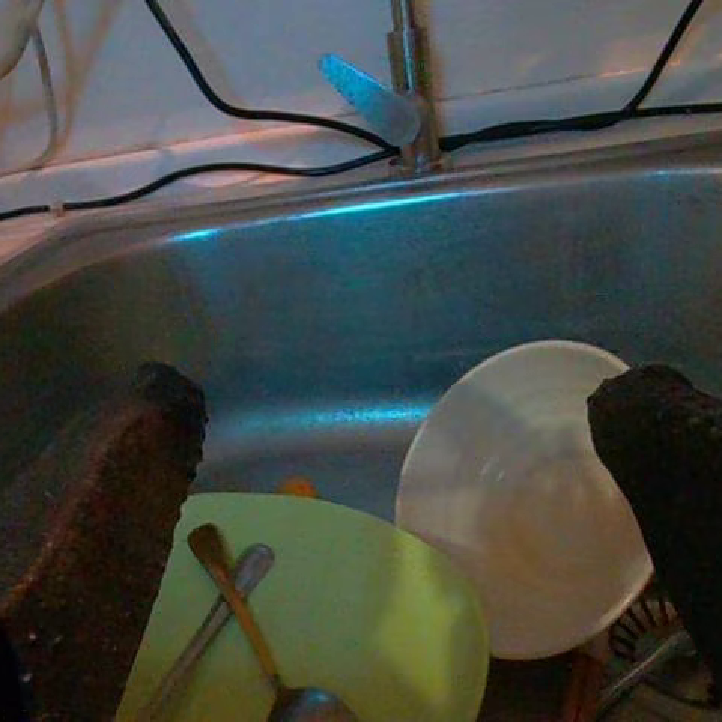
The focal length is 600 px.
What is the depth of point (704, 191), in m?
0.336
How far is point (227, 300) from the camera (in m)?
0.413
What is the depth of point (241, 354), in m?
0.427
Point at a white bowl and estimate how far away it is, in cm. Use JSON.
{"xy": [522, 495], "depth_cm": 32.9}
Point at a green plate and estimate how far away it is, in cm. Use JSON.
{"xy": [339, 617], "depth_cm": 30.6}
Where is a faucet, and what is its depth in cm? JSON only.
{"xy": [400, 75], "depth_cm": 38.5}
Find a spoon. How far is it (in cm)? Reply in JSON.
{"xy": [254, 637], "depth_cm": 30.4}
